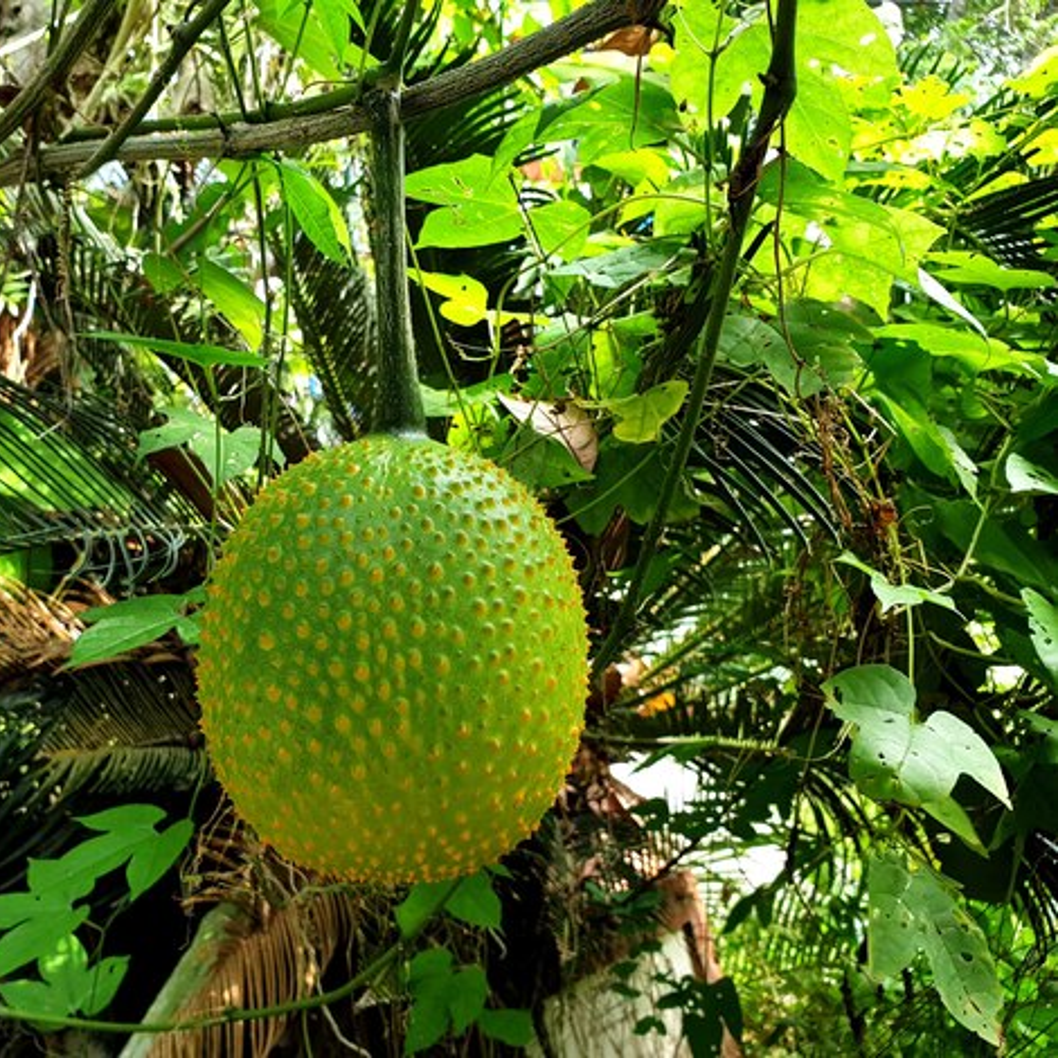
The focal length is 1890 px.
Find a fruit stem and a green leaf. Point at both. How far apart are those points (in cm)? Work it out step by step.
Fruit stem: pixel (392, 273), depth ≈ 59.9 cm
Green leaf: pixel (910, 746), depth ≈ 71.8 cm
Gap in the image plane ≈ 25.8 cm
Depth gap = 71.8 − 59.9 = 11.9 cm
Straight-line distance = √(gap in the image plane² + depth gap²) = √(25.8² + 11.9²) = 28.4 cm
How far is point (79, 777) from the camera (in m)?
1.066
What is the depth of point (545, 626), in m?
0.585
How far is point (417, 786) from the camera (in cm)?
56.6
